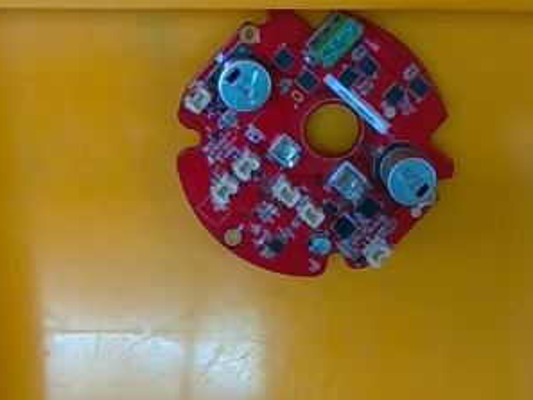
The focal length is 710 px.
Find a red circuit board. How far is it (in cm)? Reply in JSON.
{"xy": [234, 183], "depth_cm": 23.1}
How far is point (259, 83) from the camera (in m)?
0.223
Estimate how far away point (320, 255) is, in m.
0.245
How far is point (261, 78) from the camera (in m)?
0.223
